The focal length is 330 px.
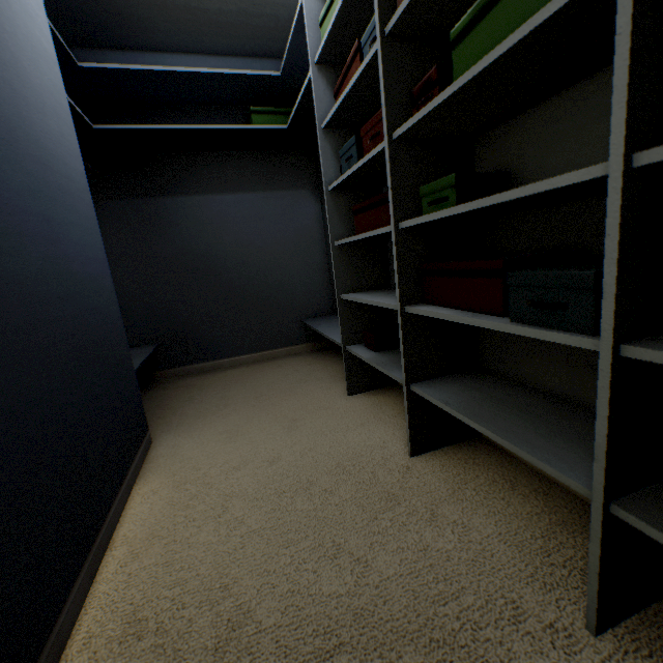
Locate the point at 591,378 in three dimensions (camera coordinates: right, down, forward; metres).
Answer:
(0.75, 0.14, 0.96)

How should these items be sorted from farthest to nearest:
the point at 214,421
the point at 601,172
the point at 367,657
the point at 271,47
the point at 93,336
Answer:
the point at 271,47 > the point at 214,421 > the point at 93,336 > the point at 367,657 > the point at 601,172

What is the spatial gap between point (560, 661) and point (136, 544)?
117 centimetres

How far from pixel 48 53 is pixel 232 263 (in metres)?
1.68

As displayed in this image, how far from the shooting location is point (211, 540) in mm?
1057

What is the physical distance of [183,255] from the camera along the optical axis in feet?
9.06

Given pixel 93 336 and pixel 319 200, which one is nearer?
pixel 93 336

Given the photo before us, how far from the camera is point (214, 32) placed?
93.0 inches

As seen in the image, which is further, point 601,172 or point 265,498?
point 265,498

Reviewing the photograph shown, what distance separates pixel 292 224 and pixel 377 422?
2.02 meters

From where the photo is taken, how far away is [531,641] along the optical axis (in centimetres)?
69

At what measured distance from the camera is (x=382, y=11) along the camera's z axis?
3.43 ft

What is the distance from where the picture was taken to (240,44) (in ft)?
8.25

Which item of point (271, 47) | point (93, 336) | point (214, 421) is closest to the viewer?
point (93, 336)

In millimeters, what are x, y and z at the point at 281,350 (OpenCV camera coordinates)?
(-477, 182, 3145)

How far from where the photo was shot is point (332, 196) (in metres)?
1.82

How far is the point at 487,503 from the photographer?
1.07m

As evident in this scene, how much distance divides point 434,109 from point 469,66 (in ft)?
0.39

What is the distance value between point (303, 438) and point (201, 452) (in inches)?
19.4

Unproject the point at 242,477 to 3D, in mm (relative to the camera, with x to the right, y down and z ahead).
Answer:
(-365, 599, 1364)

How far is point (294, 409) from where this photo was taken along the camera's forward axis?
1.95 meters

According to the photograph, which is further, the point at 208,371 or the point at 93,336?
the point at 208,371

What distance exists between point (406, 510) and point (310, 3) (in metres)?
2.30
